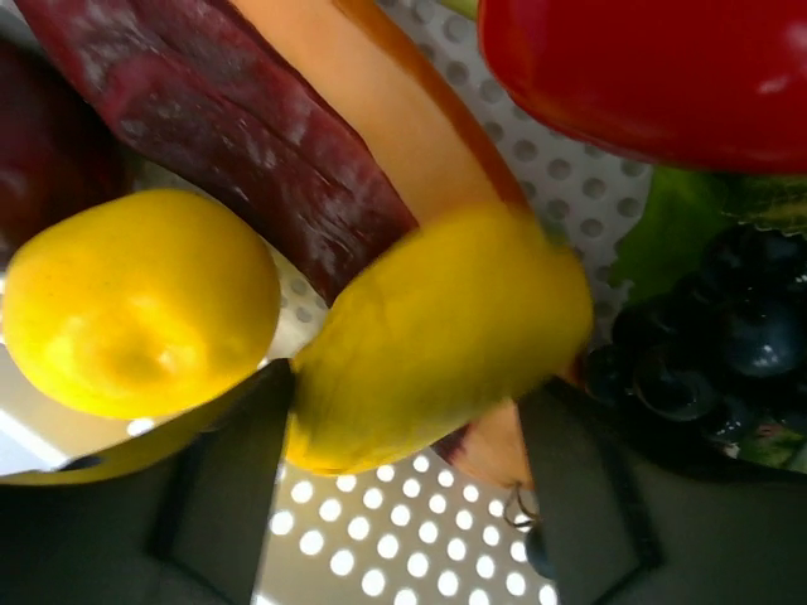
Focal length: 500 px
What's the camera's distance to the lemon at x=139, y=303? Tell me briefly.

Roughly 5.1 inches from the viewpoint.

Tell me whether the lemon at x=139, y=303 is left or right of the end effector. Tell me briefly.

My answer: left.

Whether the red pepper at x=656, y=76 is to the gripper's right.

yes

How far is the fingertip position from the yellow fruit at x=441, y=328? Tell me briefly.

Close to 1.6 inches.

Camera distance of the red pepper at x=656, y=76? Tell me briefly.

About 2.4 inches.

